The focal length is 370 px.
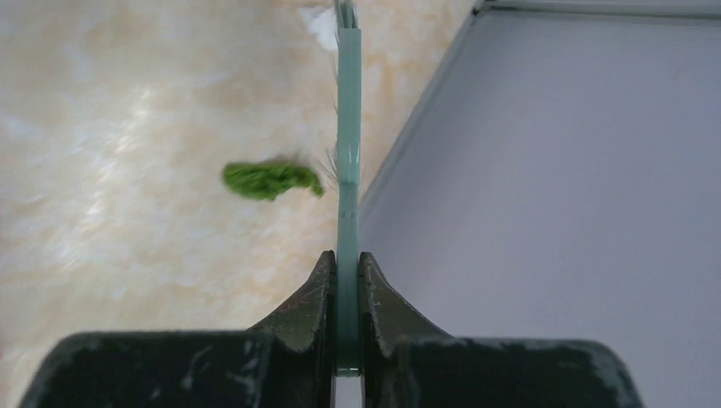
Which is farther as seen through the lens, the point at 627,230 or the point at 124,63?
the point at 627,230

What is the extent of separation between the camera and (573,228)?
1.138 feet

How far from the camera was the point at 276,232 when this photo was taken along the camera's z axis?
0.395 m

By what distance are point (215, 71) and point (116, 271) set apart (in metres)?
0.189

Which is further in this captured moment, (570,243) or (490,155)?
(490,155)

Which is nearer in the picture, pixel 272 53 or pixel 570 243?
pixel 272 53

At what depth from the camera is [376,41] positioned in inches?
14.47

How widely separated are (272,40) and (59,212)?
0.211 meters

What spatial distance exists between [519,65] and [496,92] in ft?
0.125

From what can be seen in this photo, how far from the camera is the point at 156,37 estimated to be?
0.851 feet

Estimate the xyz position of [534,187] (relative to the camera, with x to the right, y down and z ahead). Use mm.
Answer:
(181, -20, 382)

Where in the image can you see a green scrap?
[271, 178]

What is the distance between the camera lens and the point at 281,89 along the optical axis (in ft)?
1.085

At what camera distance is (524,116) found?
411 mm

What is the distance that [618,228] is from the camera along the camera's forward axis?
32.4 cm

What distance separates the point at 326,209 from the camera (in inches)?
16.65

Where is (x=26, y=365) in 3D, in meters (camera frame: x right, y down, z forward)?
(-0.276, 0.131, 0.300)

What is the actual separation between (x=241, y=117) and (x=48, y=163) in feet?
0.462

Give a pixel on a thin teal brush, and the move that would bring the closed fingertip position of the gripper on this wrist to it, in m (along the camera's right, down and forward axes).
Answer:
(347, 153), offset (-0.001, -0.041, -0.006)
